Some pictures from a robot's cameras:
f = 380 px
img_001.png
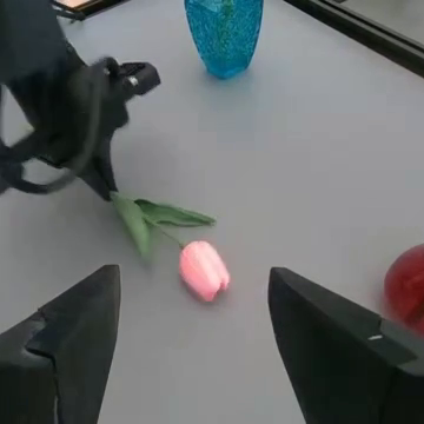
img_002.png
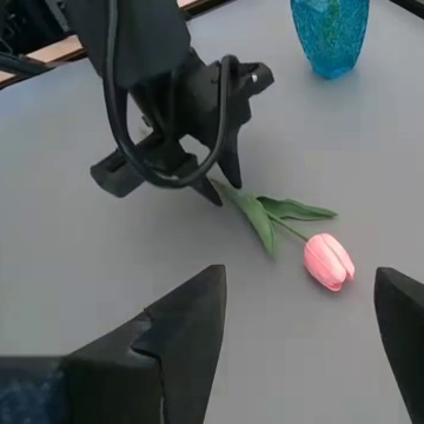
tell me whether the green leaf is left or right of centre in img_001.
Left

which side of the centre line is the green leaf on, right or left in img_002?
Right

